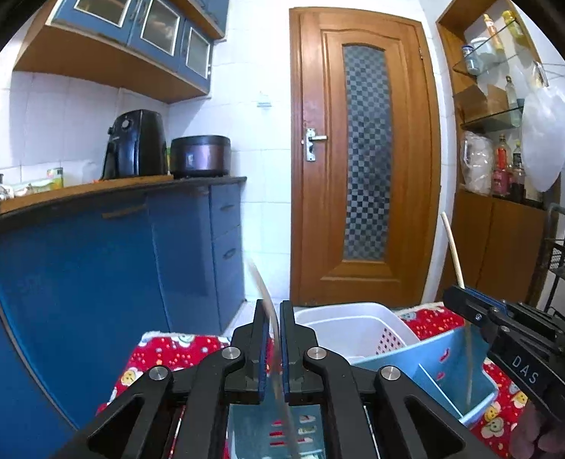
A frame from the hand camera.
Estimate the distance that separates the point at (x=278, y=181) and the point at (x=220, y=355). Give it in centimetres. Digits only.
125.3

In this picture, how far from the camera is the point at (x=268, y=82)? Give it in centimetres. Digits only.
116.1

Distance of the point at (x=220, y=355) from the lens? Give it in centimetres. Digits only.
7.2

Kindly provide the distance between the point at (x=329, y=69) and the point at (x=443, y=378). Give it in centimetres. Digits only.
139.0

